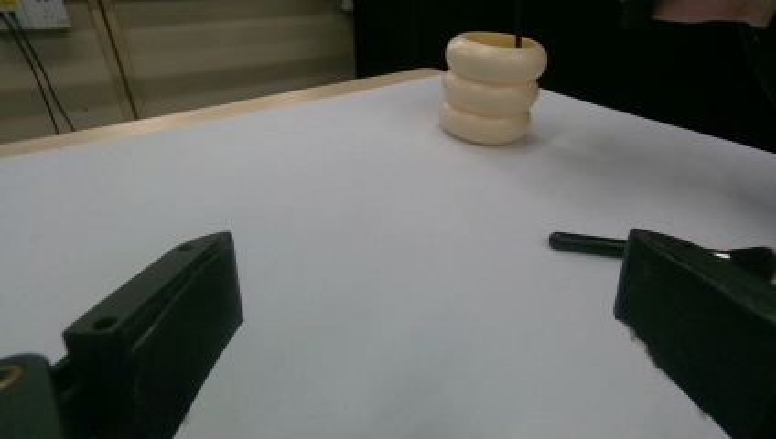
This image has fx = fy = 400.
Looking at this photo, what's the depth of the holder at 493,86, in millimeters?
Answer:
390 millimeters
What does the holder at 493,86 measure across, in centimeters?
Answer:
9.8 centimeters
